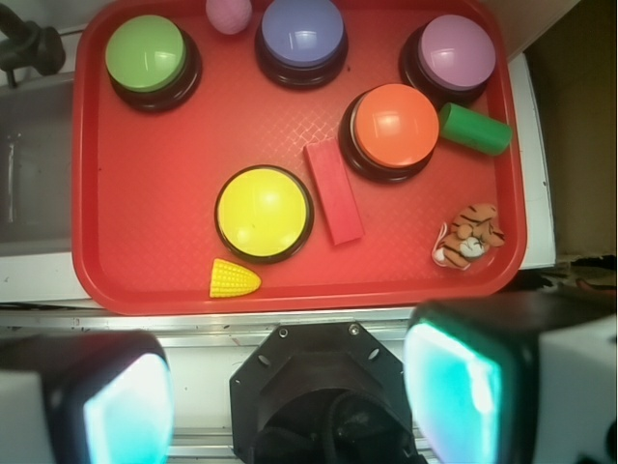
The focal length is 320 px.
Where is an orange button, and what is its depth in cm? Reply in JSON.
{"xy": [396, 126], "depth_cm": 26.3}
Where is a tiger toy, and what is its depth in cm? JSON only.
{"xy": [470, 235], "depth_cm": 26.7}
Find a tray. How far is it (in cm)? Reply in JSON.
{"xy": [145, 242], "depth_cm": 28.8}
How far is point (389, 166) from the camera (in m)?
0.269
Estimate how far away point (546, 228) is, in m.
0.298
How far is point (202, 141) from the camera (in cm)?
29.3
